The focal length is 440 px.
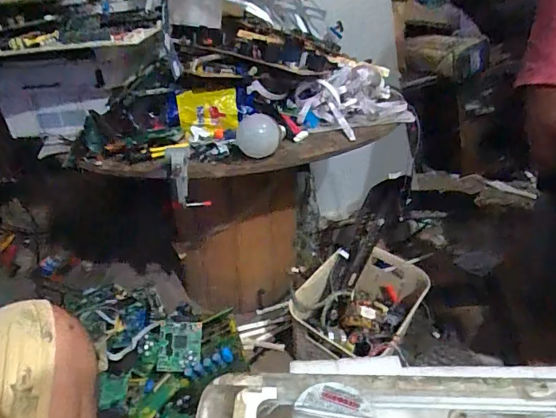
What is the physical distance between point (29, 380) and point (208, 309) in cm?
70.4

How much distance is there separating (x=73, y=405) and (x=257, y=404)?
0.191 m

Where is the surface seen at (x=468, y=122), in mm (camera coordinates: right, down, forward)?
(752, -343, 1779)

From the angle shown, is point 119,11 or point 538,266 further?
point 538,266

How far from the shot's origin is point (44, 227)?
1.304m

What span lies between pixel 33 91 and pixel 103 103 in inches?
5.43

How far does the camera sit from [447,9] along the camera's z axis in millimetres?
2028

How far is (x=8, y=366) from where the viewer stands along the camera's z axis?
384 millimetres

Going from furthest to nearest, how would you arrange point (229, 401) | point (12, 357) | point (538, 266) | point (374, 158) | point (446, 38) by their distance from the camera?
1. point (446, 38)
2. point (374, 158)
3. point (538, 266)
4. point (229, 401)
5. point (12, 357)

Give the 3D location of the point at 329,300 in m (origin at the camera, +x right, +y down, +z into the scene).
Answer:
(0.100, 0.179, 0.887)

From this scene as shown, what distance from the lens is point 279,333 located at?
0.976 meters

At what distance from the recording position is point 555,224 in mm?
1144

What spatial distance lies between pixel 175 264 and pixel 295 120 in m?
0.693

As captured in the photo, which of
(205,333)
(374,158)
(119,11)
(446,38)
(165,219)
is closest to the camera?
(119,11)

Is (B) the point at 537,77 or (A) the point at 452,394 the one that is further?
(B) the point at 537,77

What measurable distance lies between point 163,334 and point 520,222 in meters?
0.986

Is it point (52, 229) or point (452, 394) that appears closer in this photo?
point (452, 394)

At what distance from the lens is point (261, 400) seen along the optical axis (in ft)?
1.659

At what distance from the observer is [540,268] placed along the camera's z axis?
105.8 centimetres

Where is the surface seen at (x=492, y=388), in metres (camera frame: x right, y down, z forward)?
(0.240, 0.201, 0.517)

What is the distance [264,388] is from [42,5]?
68.2 centimetres

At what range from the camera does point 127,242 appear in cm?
128.7

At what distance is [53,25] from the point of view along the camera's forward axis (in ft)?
2.163
